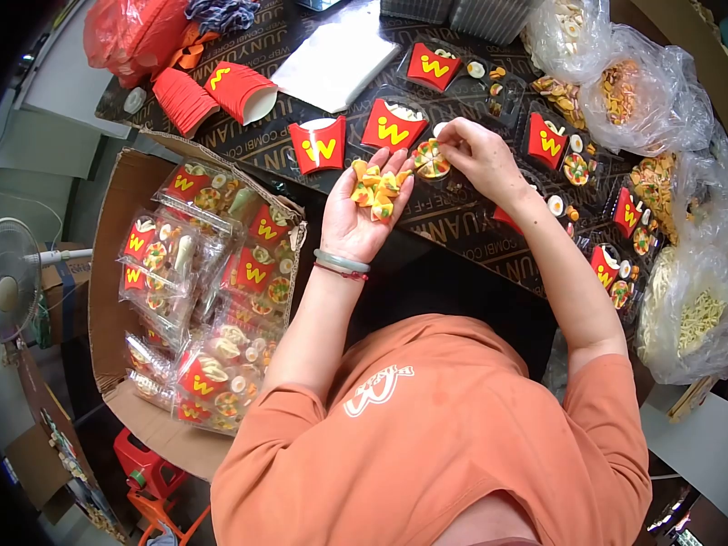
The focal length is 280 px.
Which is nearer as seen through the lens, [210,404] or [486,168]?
[486,168]

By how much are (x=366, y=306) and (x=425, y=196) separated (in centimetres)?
27.9

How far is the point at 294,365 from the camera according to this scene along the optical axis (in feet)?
1.026

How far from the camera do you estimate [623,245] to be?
0.360m

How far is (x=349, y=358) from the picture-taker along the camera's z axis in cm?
40.0

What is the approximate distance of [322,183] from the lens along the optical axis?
382 mm

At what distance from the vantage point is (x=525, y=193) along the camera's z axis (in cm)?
26.5

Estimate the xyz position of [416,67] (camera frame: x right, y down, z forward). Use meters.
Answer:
(0.070, -0.309, 0.329)

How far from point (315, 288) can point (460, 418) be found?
20.3 centimetres

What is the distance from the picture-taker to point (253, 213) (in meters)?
0.552

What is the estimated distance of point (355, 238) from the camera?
306 millimetres

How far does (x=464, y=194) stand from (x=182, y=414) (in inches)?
28.60

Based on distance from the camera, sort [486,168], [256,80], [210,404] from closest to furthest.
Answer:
[486,168]
[256,80]
[210,404]

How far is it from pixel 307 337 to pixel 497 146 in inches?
12.20

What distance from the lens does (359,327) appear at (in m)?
0.578

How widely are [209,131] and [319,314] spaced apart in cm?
36.8

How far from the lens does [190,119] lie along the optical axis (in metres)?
0.343

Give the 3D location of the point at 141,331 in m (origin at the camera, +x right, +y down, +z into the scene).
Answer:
(-0.664, 0.163, 0.614)

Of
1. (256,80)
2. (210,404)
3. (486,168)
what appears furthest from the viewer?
(210,404)

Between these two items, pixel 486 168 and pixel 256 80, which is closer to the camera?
pixel 486 168

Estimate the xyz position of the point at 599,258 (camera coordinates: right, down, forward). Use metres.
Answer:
(0.390, -0.028, 0.343)

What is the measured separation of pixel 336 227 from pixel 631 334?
641mm
